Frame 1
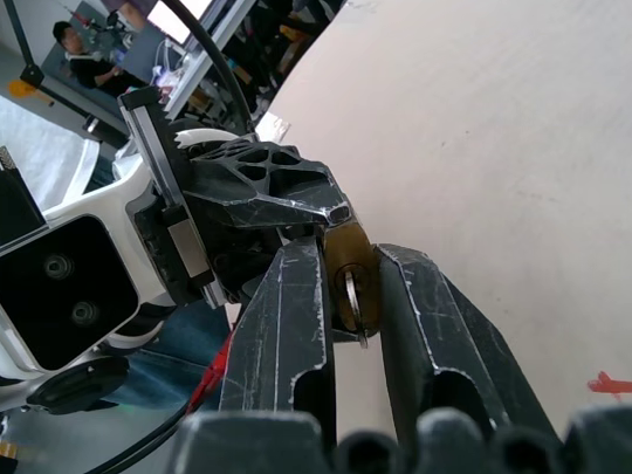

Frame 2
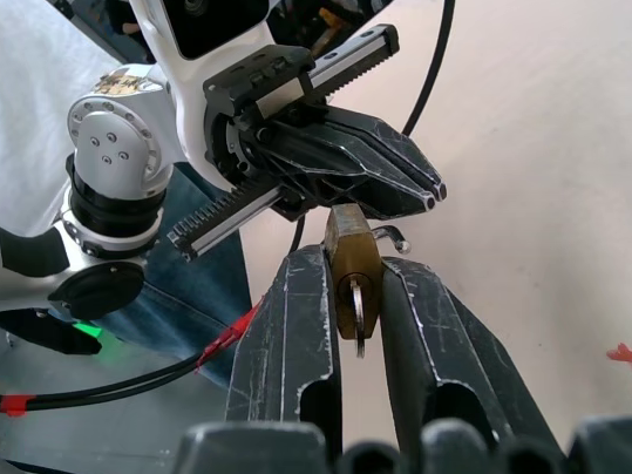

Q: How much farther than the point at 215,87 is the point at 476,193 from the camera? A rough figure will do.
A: 109mm
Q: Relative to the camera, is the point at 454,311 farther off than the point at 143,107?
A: no
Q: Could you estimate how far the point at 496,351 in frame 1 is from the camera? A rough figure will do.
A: 68mm
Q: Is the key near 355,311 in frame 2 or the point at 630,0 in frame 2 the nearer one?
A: the key near 355,311 in frame 2
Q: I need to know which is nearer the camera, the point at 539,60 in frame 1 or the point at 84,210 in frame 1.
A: the point at 84,210 in frame 1
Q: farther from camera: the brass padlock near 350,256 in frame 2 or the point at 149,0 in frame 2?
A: the point at 149,0 in frame 2
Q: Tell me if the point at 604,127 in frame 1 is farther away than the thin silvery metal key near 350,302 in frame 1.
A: yes
